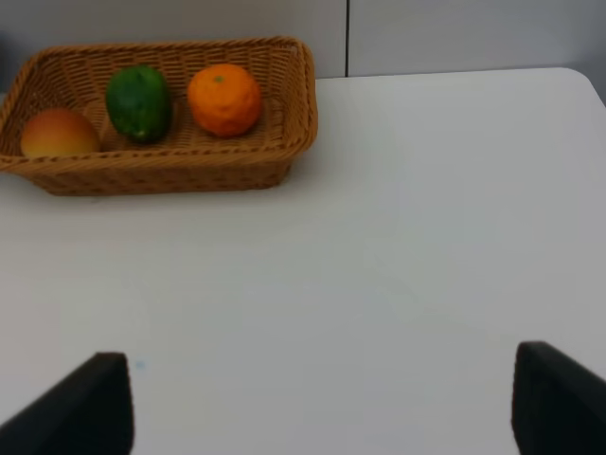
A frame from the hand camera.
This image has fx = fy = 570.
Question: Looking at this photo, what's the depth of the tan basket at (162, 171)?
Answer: approximately 50.8 centimeters

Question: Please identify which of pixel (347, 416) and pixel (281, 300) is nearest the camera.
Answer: pixel (347, 416)

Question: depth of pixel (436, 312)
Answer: approximately 44.8 centimeters

